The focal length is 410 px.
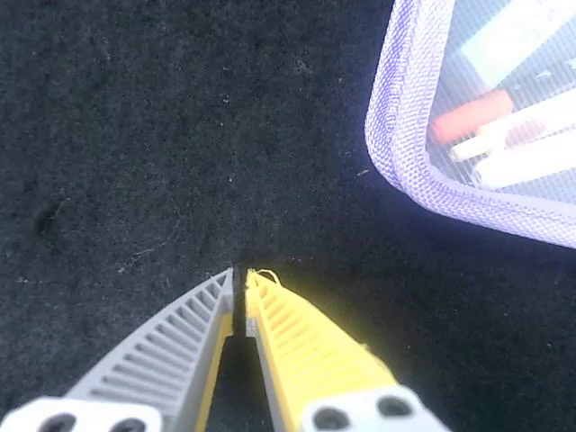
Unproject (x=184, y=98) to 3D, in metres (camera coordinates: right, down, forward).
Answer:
(-0.033, -0.039, 0.142)

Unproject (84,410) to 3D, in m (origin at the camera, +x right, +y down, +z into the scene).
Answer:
(-0.035, 0.036, 0.073)

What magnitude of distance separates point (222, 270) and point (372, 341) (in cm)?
5.6

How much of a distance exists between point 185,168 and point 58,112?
0.156 ft

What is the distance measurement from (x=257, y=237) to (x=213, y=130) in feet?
0.131

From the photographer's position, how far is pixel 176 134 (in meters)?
0.141

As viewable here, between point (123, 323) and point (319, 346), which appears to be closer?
point (319, 346)

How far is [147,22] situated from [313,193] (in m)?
0.083

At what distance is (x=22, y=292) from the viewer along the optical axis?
0.135 meters

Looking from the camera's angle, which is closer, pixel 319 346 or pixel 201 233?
pixel 319 346

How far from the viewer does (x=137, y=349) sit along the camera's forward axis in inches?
3.86

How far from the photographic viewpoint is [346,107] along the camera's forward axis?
0.474ft

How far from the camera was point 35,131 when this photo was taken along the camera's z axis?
14.0 centimetres

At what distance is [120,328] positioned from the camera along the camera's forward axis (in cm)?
13.6

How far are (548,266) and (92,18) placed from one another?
181 millimetres

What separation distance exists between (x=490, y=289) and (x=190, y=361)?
0.345ft

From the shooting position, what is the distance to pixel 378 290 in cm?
14.0

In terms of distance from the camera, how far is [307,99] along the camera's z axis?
14.4cm

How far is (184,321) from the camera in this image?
10.8cm

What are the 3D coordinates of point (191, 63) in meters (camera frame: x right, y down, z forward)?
(-0.030, -0.051, 0.143)
